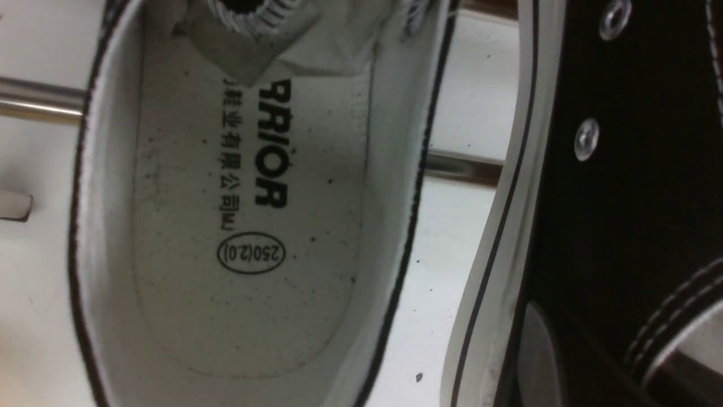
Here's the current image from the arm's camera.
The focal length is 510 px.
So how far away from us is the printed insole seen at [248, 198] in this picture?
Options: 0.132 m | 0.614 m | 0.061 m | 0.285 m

0.132 m

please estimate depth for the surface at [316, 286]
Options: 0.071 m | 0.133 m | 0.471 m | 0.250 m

0.133 m

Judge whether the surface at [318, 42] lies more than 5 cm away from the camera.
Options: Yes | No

Yes

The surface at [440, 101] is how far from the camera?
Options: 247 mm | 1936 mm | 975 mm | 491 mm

247 mm

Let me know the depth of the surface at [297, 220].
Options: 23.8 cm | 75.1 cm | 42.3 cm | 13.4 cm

13.4 cm

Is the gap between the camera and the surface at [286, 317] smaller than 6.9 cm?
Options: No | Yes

No

